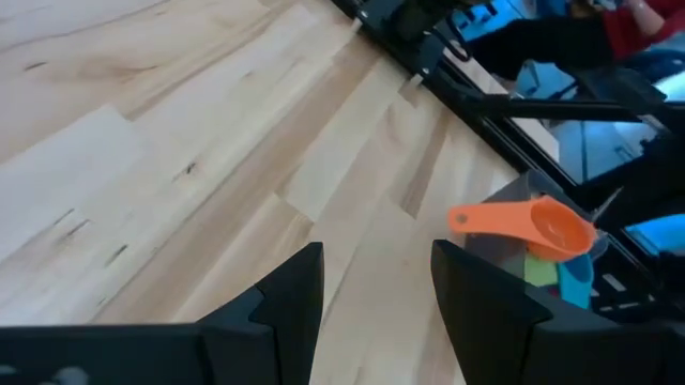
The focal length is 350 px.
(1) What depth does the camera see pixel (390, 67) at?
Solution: 46cm
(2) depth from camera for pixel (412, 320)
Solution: 30cm
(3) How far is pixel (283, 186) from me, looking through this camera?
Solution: 29cm
